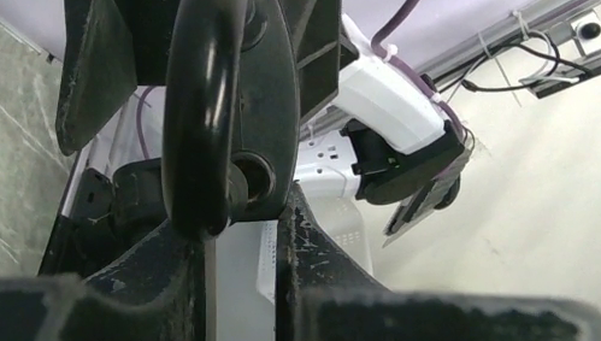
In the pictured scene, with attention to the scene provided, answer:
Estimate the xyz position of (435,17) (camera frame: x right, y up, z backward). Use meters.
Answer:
(0.195, 0.223, -0.749)

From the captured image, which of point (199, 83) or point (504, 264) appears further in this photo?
point (504, 264)

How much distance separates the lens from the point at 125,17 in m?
0.222

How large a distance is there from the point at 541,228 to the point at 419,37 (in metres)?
1.074

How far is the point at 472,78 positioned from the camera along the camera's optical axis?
2.627 feet

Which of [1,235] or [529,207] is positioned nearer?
[1,235]

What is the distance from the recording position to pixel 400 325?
35 mm

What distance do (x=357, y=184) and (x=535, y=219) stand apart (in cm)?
121.5

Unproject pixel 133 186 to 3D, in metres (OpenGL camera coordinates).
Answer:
(-0.171, -0.016, -0.527)

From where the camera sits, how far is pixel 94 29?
187 mm

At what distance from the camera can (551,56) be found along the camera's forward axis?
68.9cm

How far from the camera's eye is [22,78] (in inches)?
24.77

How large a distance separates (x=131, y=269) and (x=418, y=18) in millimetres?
731

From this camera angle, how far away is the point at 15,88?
61.3 centimetres

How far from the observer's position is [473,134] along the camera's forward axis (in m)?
1.243

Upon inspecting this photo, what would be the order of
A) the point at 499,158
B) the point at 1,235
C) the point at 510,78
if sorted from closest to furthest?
the point at 1,235, the point at 510,78, the point at 499,158

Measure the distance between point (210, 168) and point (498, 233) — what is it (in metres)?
1.657

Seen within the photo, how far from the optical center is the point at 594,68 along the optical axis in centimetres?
62.1

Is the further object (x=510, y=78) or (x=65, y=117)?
(x=510, y=78)

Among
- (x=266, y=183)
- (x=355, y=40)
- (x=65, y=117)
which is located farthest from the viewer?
(x=355, y=40)

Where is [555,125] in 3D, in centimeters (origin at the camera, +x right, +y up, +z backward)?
(60.6, 10.8, -125.7)

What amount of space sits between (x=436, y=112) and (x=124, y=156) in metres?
0.444

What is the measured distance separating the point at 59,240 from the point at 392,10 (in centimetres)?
52.4
